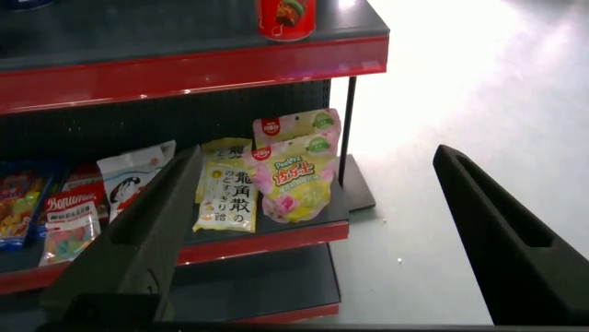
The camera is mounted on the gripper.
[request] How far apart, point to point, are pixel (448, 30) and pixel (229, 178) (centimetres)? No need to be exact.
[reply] 212 centimeters.
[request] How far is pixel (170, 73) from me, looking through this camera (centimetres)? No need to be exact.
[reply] 32 centimeters.
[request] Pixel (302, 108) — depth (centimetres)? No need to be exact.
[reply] 79 centimeters.
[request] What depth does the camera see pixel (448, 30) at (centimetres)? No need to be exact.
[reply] 214 centimeters.
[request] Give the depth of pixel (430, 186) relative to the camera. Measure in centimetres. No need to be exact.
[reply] 140 centimeters.
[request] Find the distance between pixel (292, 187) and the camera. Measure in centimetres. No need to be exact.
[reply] 60 centimeters.
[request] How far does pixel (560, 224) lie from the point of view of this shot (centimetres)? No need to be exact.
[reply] 131 centimeters.
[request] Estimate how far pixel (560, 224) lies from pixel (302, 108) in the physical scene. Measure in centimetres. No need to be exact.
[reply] 128 centimeters.
